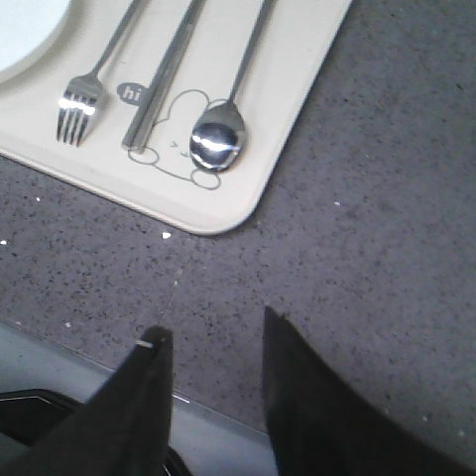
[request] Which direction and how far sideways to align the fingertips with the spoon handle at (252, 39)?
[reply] 1.0 in right
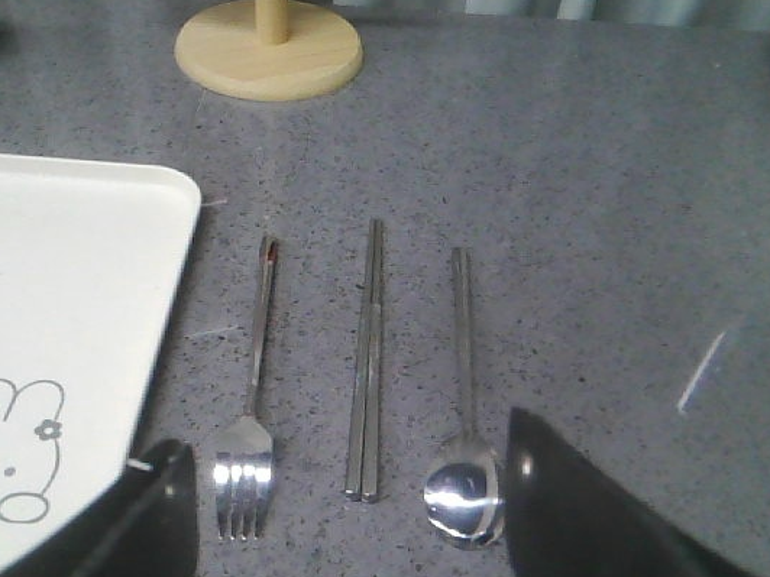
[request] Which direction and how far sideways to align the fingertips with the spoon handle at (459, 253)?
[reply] 2.6 in right
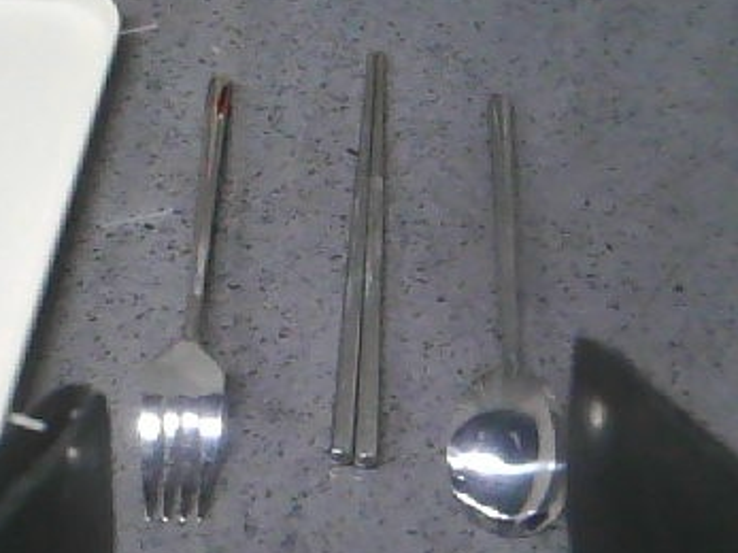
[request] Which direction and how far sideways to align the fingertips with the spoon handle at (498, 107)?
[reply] 2.5 in right
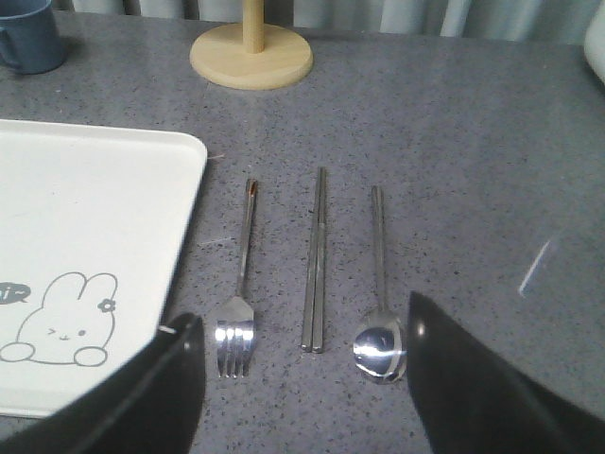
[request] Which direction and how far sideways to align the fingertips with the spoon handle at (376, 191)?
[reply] 2.5 in right
